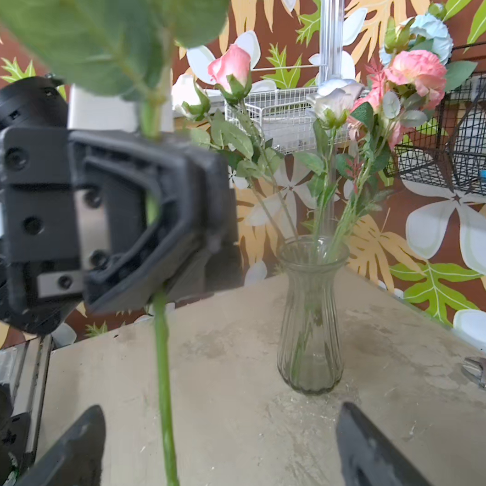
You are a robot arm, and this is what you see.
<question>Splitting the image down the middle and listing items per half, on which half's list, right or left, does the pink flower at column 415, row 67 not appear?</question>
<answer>Left</answer>
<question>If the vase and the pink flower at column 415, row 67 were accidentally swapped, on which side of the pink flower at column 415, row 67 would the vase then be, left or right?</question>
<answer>Right</answer>
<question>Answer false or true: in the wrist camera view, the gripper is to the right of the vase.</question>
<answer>False</answer>
